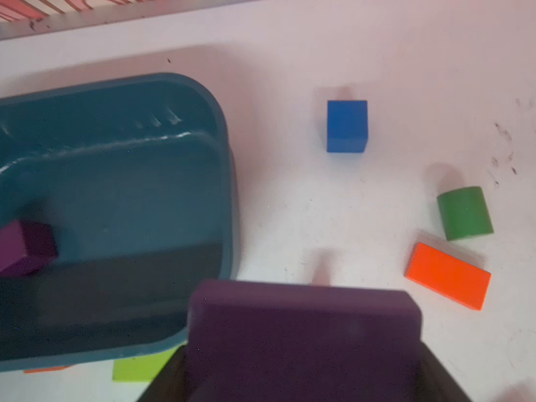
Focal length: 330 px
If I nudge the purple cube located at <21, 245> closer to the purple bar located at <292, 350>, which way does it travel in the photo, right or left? Right
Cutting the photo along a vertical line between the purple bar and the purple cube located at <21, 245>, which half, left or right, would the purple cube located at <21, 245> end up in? Left
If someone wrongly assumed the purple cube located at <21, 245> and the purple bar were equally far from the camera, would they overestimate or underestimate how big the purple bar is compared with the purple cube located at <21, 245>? Overestimate
